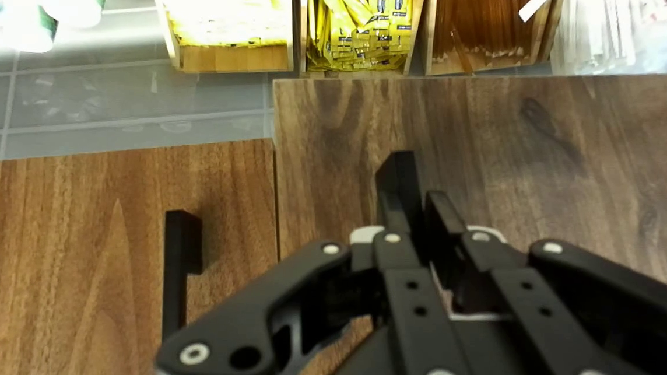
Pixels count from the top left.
Prompt: Give the range difference of point 615,31 relative to point 483,245. I need it in mm. Use a full sentence.
Response: Relative to the camera, point 615,31 is deeper than point 483,245 by 399 mm.

Prompt: At what distance from the camera does point 93,253 appear? I need it in mm. Tell me briefly.
Response: The image puts point 93,253 at a depth of 258 mm.

Prompt: The black handle seen at 177,260 is how far from the camera? I need it in mm. Use a full sentence. (Use None if it's out of view.)
Response: The distance between the lens and the black handle seen at 177,260 is 221 mm.

